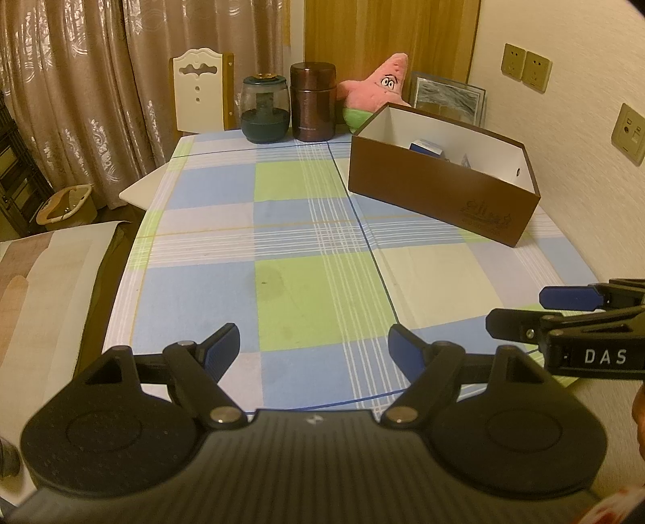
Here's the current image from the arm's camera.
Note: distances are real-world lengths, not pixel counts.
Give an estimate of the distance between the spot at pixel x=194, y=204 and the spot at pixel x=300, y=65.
about 41.1 centimeters

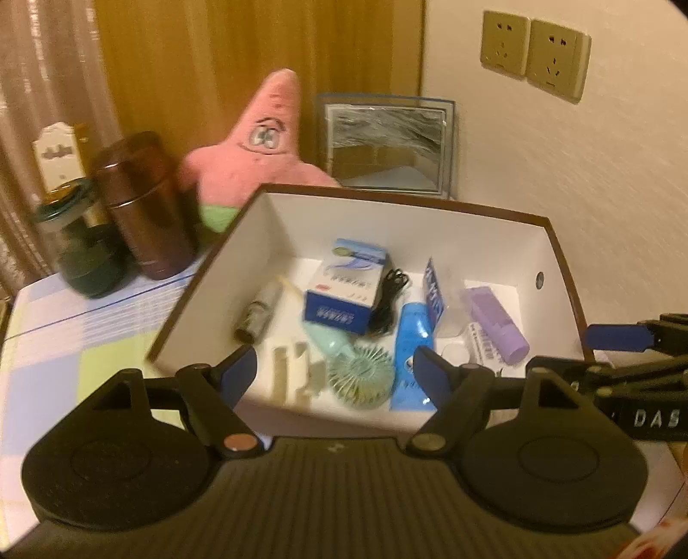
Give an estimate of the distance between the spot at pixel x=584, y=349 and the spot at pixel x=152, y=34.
about 58.1 centimeters

